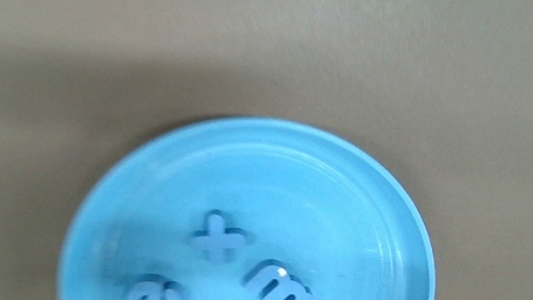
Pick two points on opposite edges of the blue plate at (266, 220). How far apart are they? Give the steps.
Actual size ≈ 18.7 cm
Opposite edges: (66, 241), (432, 262)
Size in the image = √((432 - 66)² + (262 - 241)²) = 367 px
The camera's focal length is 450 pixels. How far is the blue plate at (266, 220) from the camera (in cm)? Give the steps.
Depth = focal length × actual size / size in the image = 450 × 18.7 / 367 = 22.9 cm
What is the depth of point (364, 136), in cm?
23.8
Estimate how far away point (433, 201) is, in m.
0.249
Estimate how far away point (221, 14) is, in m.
0.219
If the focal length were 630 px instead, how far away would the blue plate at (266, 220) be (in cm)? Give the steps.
Depth = focal length × actual size / size in the image = 630 × 18.7 / 367 = 32.1 cm
